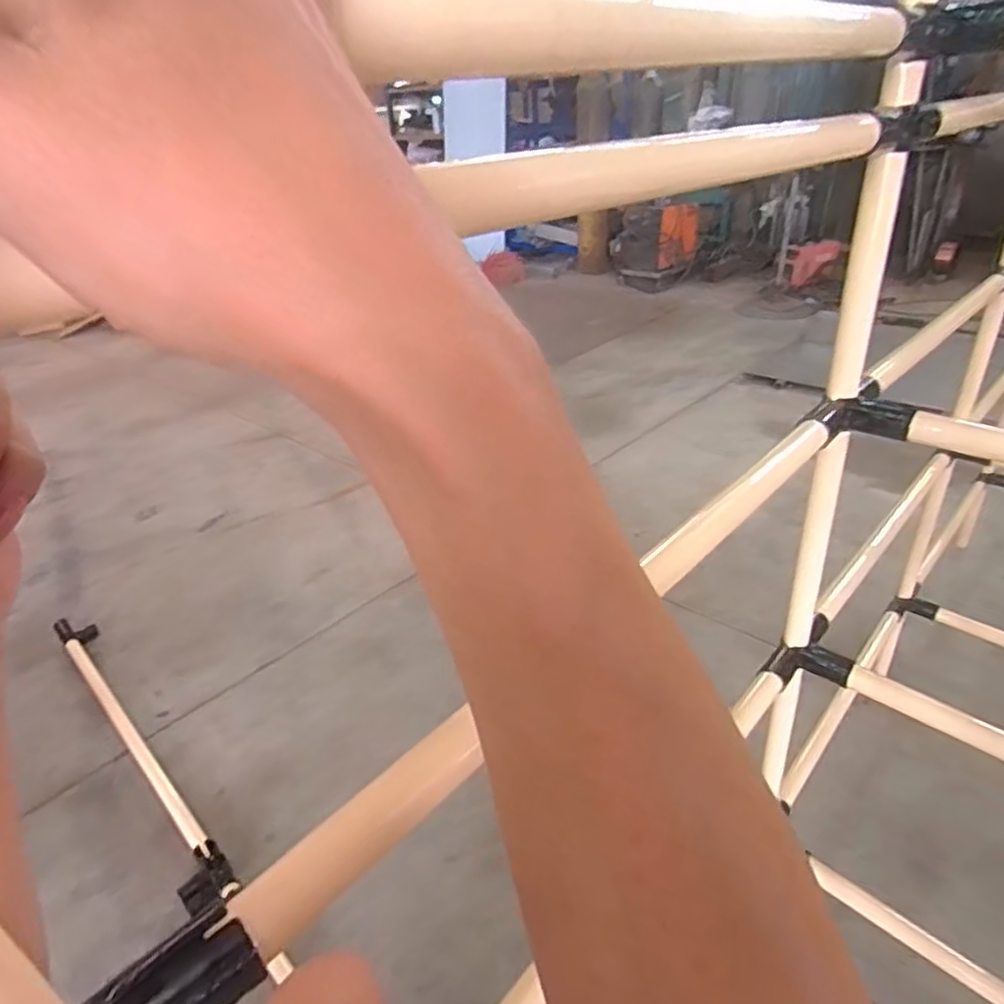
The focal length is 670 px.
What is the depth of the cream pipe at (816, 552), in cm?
70.6
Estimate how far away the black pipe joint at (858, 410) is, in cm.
61.9
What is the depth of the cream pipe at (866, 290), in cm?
57.1
